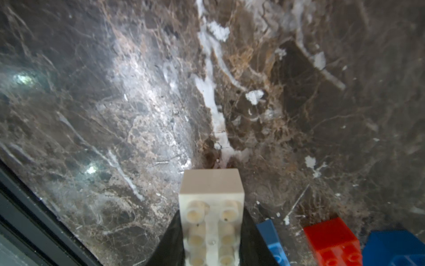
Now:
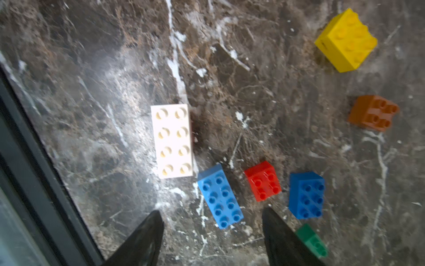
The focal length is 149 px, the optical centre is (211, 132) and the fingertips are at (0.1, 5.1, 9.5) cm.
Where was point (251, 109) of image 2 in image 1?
[333, 152]
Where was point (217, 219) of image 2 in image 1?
out of view
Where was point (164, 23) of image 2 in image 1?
[187, 5]
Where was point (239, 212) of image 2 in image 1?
out of view
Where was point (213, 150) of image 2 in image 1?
[262, 205]
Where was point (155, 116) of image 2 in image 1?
[188, 213]
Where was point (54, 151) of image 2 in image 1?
[53, 204]
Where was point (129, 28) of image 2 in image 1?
[123, 23]
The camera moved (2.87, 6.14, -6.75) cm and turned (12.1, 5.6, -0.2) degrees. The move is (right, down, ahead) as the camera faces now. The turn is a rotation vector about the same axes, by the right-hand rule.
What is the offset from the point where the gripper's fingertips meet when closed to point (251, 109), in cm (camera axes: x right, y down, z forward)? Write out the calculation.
Match in image 1: (333, 152)
Lens distortion: small
Without the rotation = (333, 152) rotated by (-12.1, -5.6, 0.2) degrees = (316, 183)
Shift in y = 183 - 109 = 74 px
Pixels from centre = 183 - 132 = 51 px
Depth = (focal length * move down - pixels from centre * move ahead) / shift = (149 * 6.14 - 51 * (-6.75)) / 74 = (914.86 - (-344.25)) / 74 = 1259.11 / 74 = 17.0 cm
Right of the camera = (x - centre x) * depth / focal length = (251 - 211) * 17.0 / 149 = 4.6 cm
Down from the camera = (y - centre y) * depth / focal length = (109 - 132) * 17.0 / 149 = -2.6 cm
From the fingertips = (right, down, depth) - fingertips = (4.6, -2.6, 17.0) - (0.1, 5.1, 9.5) = (4.5, -7.7, 7.5) cm
Would closing now pinch that exact spot? no
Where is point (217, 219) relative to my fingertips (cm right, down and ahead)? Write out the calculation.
Match in image 1: out of view, so can't triangulate
Depth ~ 17.5 cm
Right of the camera ~ 0.6 cm
Down from the camera ~ 9.5 cm
From the fingertips = (right, down, depth) - fingertips = (0.6, 9.5, 17.5) - (0.1, 5.1, 9.5) = (0.5, 4.4, 8.0) cm
Would closing now pinch that exact spot? no
